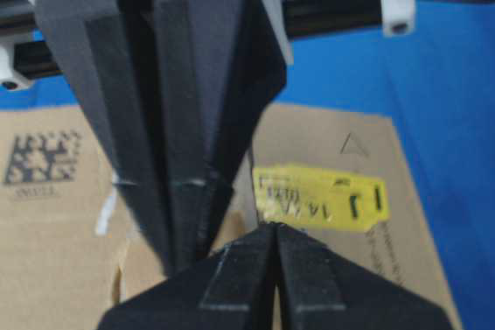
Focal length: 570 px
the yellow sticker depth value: 25.0 centimeters
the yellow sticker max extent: 6.1 centimeters
